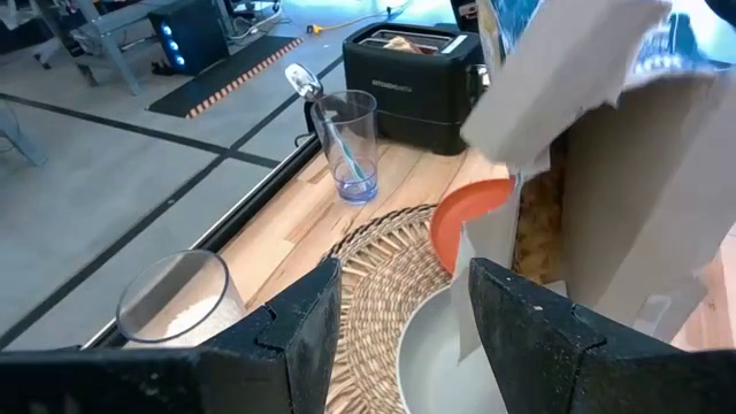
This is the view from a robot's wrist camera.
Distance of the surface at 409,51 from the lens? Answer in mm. 566 millimeters.
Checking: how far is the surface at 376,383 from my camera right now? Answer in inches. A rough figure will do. 15 inches.
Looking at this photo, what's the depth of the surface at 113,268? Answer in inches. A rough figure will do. 64 inches.
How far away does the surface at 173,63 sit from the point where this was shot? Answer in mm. 3101 millimeters.
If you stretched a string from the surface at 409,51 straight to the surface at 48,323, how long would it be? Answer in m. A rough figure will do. 1.74 meters.
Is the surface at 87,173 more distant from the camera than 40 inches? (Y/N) Y.
